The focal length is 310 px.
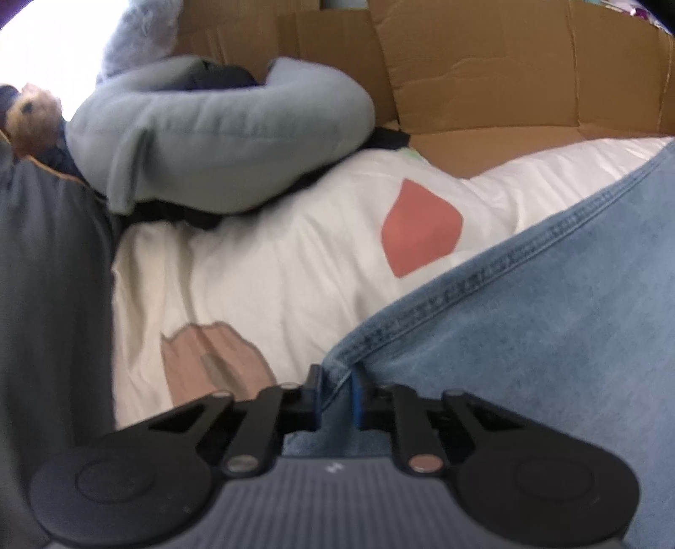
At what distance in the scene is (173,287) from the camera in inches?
8.69

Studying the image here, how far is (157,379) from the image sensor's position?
18.5 cm

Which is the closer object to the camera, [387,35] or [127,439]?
[127,439]

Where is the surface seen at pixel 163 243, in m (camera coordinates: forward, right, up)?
(0.240, -0.151, 0.044)

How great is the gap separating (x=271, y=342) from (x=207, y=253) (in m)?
0.10

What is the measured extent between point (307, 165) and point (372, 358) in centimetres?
15.7

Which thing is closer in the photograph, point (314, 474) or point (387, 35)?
point (314, 474)

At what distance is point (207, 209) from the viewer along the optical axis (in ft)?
0.72

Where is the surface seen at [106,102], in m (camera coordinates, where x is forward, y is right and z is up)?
(0.176, -0.203, 0.168)

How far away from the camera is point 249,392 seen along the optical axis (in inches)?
7.34

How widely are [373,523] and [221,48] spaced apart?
1.523 feet

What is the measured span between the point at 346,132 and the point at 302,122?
0.151ft

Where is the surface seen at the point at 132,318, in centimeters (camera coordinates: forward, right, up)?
(20.6, -16.0, -1.9)

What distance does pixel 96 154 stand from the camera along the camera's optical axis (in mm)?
173

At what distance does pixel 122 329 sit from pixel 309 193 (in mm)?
183

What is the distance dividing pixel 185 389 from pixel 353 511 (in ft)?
0.57

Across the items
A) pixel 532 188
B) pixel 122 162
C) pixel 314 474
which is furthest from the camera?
pixel 532 188

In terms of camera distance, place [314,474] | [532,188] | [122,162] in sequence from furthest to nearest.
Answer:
[532,188], [122,162], [314,474]

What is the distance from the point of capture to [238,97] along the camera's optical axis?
0.18 metres

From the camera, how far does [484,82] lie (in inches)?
12.62

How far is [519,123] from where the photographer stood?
0.37 m

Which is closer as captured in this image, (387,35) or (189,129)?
(189,129)

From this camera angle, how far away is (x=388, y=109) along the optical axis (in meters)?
0.41
